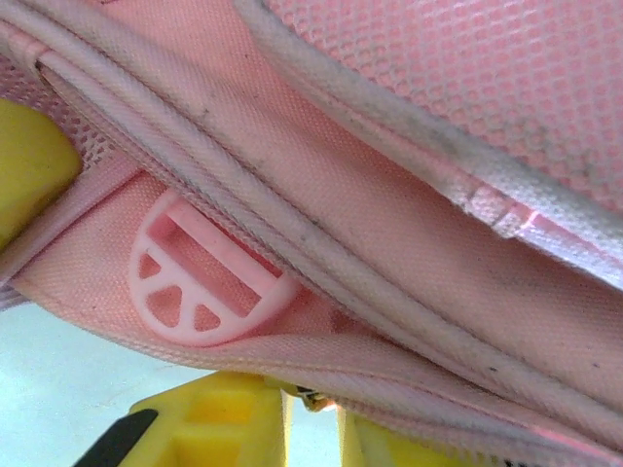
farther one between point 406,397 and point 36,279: point 36,279
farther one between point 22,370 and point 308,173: point 22,370
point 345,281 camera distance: 7.3 cm
